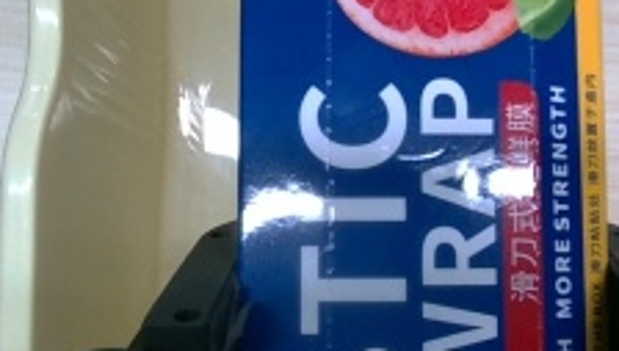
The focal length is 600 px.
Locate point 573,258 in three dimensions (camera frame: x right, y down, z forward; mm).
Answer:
(38, 12, 82)

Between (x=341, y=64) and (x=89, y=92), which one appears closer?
(x=341, y=64)

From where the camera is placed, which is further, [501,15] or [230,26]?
[230,26]

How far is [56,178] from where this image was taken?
196 mm

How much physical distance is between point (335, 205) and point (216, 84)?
0.865ft

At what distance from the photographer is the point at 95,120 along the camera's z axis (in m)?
0.23

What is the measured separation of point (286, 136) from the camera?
0.09 meters

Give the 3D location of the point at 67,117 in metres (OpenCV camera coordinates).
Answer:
(-0.079, -0.019, 0.206)

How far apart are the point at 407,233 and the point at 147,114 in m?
0.24

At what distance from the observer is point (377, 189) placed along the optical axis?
0.09 meters

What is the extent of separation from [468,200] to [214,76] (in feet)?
0.89

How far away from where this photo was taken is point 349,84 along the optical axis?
0.09 metres

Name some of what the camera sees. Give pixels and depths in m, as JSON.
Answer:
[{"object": "box", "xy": [418, 236], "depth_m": 0.084}]

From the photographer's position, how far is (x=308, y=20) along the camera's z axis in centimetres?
9.0

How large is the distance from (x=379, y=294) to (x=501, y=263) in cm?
1.8

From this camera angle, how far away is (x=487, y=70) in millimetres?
87

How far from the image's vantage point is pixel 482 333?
81mm

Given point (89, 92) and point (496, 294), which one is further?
point (89, 92)
